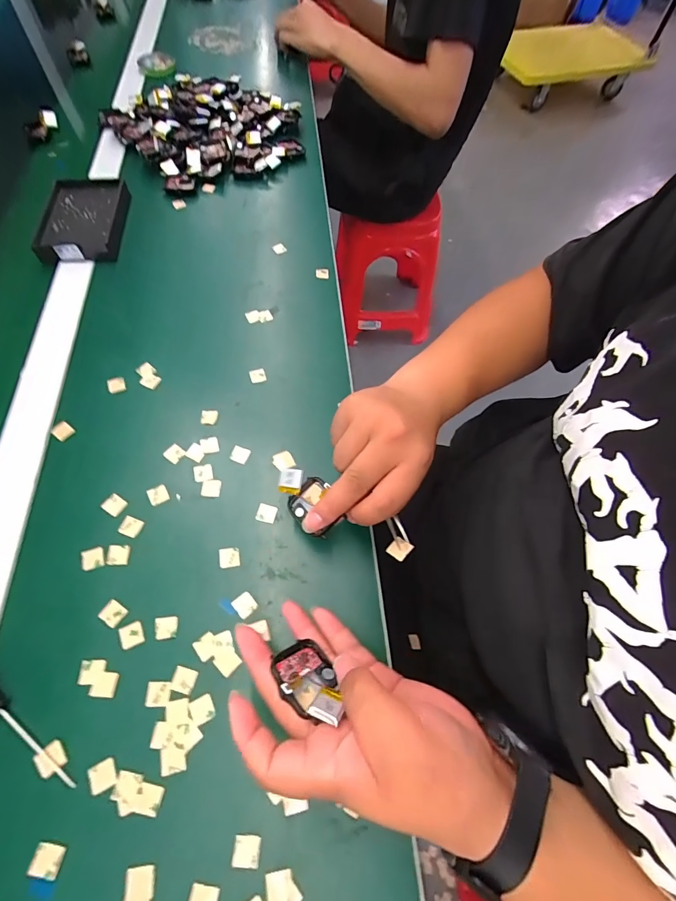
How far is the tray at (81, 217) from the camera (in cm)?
50.0
